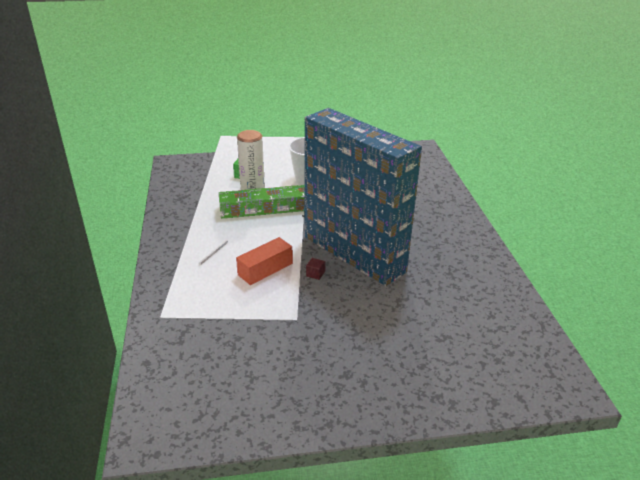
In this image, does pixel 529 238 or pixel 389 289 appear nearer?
pixel 389 289

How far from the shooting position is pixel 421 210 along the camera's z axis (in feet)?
4.16

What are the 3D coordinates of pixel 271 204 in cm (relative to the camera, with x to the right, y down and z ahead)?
(-9.9, -7.2, 123.5)

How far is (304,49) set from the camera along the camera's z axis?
13.505ft

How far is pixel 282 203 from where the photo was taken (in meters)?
1.24

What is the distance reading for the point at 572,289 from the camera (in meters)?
2.07

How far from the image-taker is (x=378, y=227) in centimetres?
101.4

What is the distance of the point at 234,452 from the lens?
0.79 metres

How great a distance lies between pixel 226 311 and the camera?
100.6 centimetres

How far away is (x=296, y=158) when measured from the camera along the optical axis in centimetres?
129.8

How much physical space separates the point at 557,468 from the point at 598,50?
11.531ft

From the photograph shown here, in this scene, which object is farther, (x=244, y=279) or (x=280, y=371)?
(x=244, y=279)

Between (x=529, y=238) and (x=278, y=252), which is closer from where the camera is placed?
(x=278, y=252)

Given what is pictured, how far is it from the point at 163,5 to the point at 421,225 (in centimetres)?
448.1

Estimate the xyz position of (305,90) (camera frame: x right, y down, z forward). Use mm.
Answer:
(-84, -868, 3515)

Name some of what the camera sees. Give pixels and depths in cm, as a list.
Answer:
- cube (315, 268): 106.3 cm
- block (264, 260): 105.7 cm

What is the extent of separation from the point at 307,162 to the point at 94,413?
0.89 metres

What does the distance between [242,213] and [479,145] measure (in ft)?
6.58
